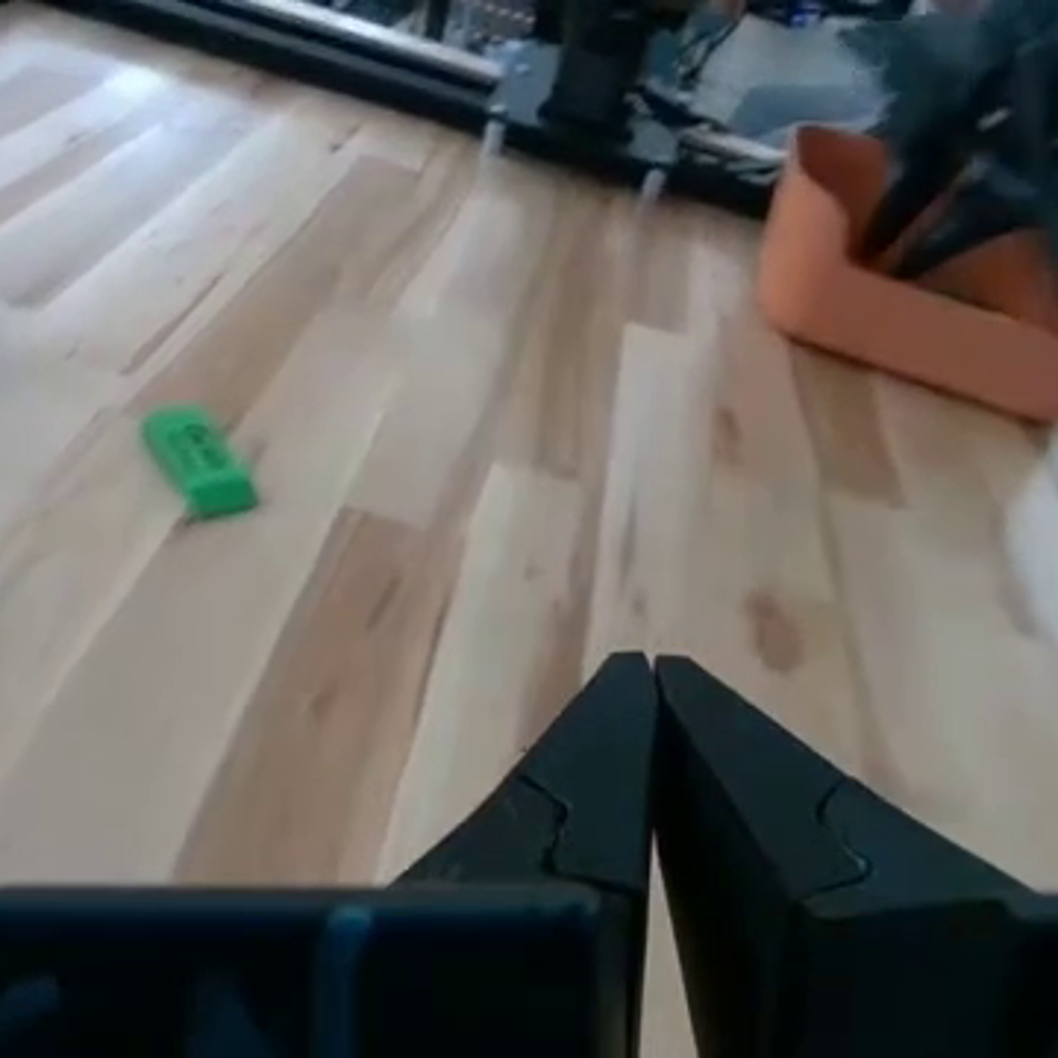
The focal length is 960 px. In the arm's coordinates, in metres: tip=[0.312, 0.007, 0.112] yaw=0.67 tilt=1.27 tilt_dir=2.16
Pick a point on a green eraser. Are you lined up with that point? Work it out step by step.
Green eraser: at (192, 451)
Where the gripper would land if lowered vertically: below the picture
Offset right in the picture ≈ -0.110 m
Offset up in the picture ≈ 0.183 m
Picture right, in the arm's axes = (cos(yaw), sin(yaw)) = (cos(0.67), sin(0.67)) = (0.784, 0.621)
Picture up, in the arm's axes = (-sin(yaw), cos(yaw)) = (-0.621, 0.784)
Move = offset right × picture right + offset up × picture up = -0.110 × (0.784, 0.621) + 0.183 × (-0.621, 0.784) = (-0.200, 0.075) m
Goal = tip + move = (0.312, 0.007) + (-0.200, 0.075) = (0.112, 0.082) m
Length of the move = √((-0.200)² + 0.075²) = 0.214 m
Lined up (within 0.02 m)? 0.214 ≥ 0.02, so no
